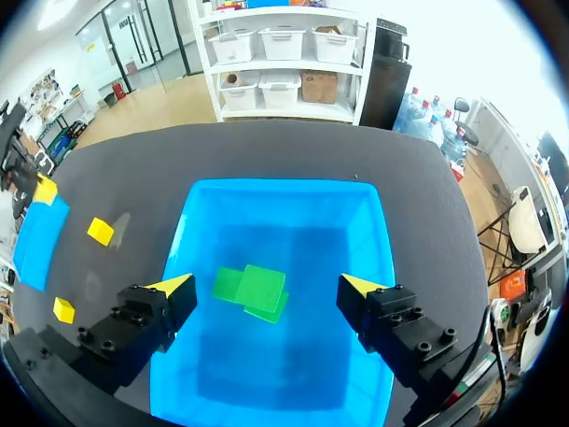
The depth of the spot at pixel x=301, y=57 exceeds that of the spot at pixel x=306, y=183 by 86 cm.
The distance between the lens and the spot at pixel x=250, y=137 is 31 cm.
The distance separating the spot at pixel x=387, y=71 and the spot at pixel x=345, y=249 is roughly 142 cm.
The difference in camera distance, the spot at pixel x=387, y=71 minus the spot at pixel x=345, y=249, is 75 cm.
